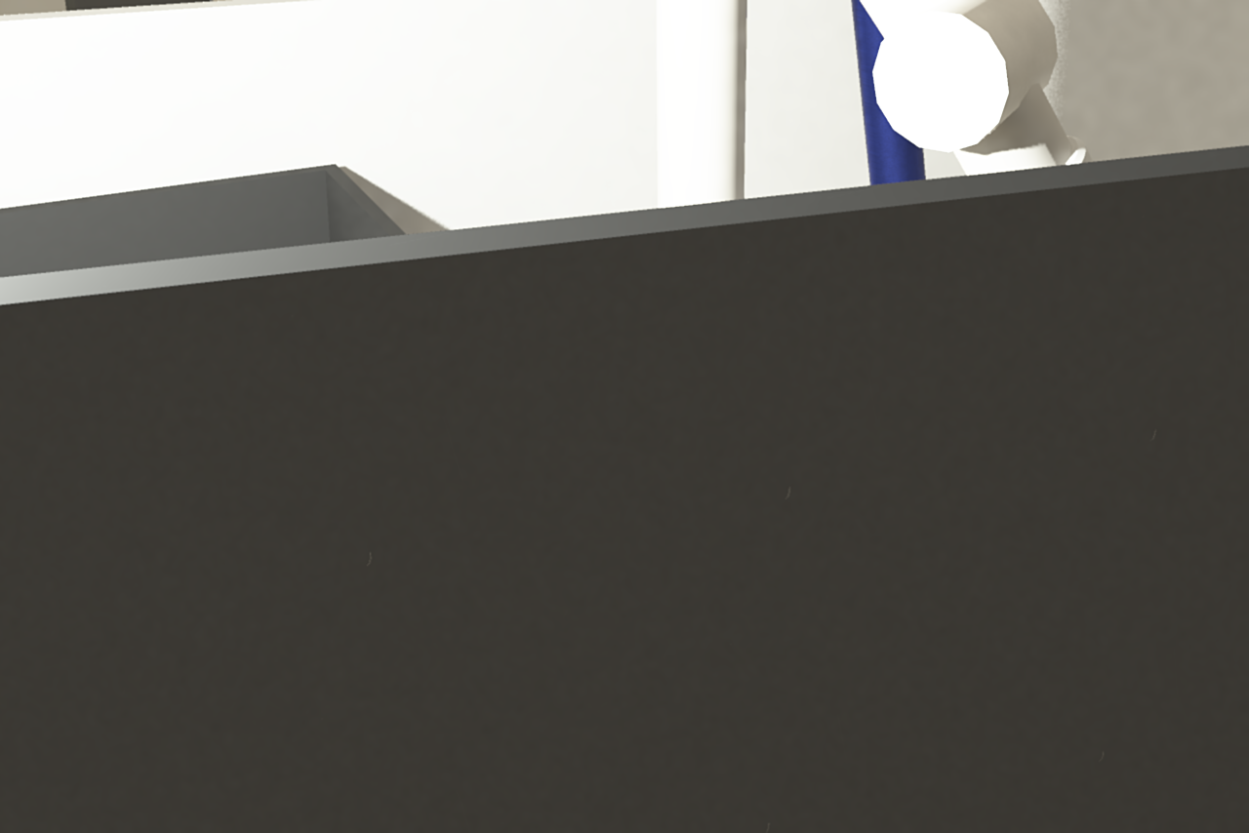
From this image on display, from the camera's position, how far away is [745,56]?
1.142 m

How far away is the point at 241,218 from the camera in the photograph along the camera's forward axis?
154.6 cm

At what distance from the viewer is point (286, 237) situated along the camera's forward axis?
61.83 inches

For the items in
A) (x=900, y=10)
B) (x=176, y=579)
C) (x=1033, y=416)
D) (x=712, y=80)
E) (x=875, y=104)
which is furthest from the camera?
(x=875, y=104)

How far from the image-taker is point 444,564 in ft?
1.911

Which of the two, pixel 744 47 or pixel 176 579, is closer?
pixel 176 579

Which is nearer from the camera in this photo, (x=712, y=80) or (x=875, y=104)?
(x=712, y=80)

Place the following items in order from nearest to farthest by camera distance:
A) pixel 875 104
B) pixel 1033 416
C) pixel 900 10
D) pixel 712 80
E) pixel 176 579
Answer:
pixel 176 579, pixel 1033 416, pixel 900 10, pixel 712 80, pixel 875 104

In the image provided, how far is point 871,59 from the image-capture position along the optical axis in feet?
4.096

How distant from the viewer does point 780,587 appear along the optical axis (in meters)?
0.631

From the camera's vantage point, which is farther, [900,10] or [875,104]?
[875,104]

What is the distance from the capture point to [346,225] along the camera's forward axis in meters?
1.531

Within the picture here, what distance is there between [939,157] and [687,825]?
123.9 centimetres

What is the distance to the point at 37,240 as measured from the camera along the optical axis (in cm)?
147.8

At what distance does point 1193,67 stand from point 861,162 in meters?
0.371

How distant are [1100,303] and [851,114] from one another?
3.789ft

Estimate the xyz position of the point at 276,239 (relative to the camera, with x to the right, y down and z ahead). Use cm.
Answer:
(-29.8, -15.2, 156.7)

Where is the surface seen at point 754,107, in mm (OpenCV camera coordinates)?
(122, -289, 1712)

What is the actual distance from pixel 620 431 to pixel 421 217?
1.100 m

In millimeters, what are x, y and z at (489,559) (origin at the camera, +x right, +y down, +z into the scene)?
(-43, 46, 587)

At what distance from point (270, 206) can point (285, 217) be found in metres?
0.017

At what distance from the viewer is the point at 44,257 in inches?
58.53

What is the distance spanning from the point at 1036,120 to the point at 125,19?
2.745ft
